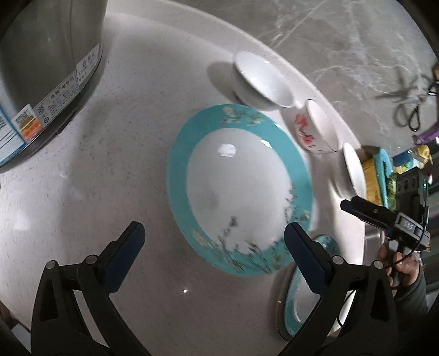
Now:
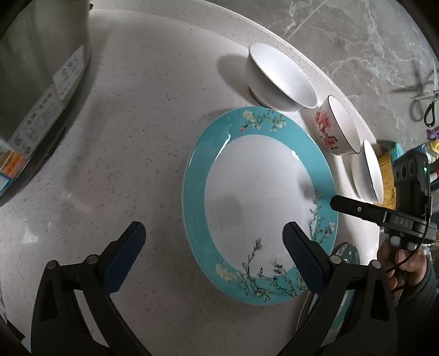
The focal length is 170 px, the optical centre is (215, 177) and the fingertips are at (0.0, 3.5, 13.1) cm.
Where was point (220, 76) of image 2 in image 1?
[209, 79]
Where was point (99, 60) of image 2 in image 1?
[107, 58]
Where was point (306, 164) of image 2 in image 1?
[283, 158]
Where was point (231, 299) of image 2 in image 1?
[208, 265]
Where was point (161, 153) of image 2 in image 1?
[151, 139]
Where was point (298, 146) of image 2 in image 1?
[275, 141]
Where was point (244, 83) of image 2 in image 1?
[229, 86]
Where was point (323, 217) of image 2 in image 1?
[299, 206]
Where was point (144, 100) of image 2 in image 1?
[142, 95]
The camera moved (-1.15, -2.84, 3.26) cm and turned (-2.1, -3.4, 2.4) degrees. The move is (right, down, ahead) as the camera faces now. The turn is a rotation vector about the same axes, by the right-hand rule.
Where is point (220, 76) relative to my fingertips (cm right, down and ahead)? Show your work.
Match in image 1: (209, 79)
Lens distortion: too large to triangulate
Estimated depth ≈ 22.6 cm
Right of the camera ≈ 0.8 cm
Down from the camera ≈ -15.4 cm
From the fingertips = (right, down, depth) − fingertips = (0.8, -15.4, 22.6) − (0.0, 3.5, 13.1) = (0.8, -18.9, 9.5) cm
Would closing now pinch that exact spot? no
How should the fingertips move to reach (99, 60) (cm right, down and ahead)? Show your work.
Match in image 1: (107, 58)
Lens distortion: too large to triangulate
Estimated depth ≈ 15.7 cm
Right of the camera ≈ -16.7 cm
Down from the camera ≈ -17.0 cm
From the fingertips = (right, down, depth) − fingertips = (-16.7, -17.0, 15.7) − (0.0, 3.5, 13.1) = (-16.7, -20.5, 2.6) cm
Would closing now pinch that exact spot? no
